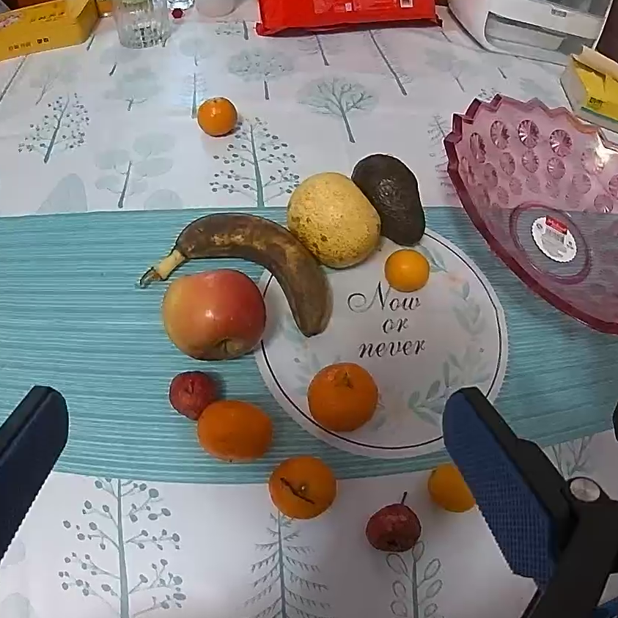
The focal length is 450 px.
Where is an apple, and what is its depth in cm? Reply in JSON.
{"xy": [214, 314], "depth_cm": 27.6}
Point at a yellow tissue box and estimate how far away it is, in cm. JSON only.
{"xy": [59, 23], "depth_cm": 56.8}
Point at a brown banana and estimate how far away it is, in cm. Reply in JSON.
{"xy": [262, 241], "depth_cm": 34.1}
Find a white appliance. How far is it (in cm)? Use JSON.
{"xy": [523, 3], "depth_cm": 48.2}
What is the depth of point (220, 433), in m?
0.25
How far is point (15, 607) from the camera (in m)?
0.21
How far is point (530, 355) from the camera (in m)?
0.31
